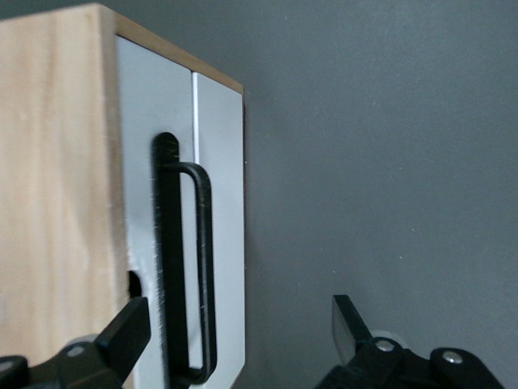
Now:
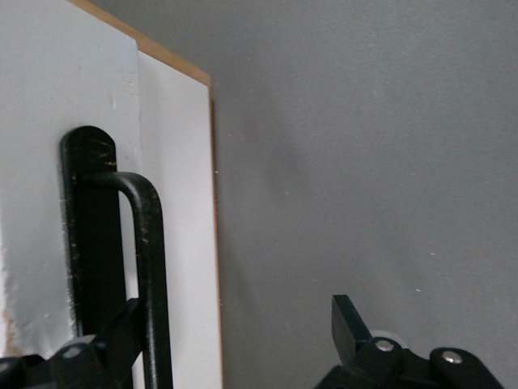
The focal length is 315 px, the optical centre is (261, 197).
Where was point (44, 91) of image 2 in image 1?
[143, 111]
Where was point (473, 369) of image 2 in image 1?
on the gripper
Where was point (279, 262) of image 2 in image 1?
[293, 236]
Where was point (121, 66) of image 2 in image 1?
[184, 88]
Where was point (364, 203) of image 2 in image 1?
[362, 191]
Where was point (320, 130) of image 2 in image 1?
[329, 132]
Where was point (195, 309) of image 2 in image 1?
[226, 269]
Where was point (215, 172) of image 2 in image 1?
[245, 162]
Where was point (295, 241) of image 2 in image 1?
[306, 220]
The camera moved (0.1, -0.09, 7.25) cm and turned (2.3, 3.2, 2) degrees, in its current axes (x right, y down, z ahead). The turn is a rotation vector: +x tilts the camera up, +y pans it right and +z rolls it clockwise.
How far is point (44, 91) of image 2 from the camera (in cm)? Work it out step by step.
Same point in image 1: (143, 111)
Lens distortion: small
Corrected for the turn = (143, 111) rotated by (-2.3, -3.2, -2) degrees = (121, 127)
Shift in x = 121 − 44 = 77 px
Pixels from centre = 121 − 261 = -140 px
Depth = (focal length × move right − pixels from centre × move ahead) / shift = (315 × 0.1 − (-140) × 7.25) / 77 = (31.5 − (-1015)) / 77 = 1046.5 / 77 = 13.6 cm
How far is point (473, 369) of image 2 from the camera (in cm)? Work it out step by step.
Same point in image 1: it moves with the camera, so can't triangulate
Depth ≈ 9.2 cm
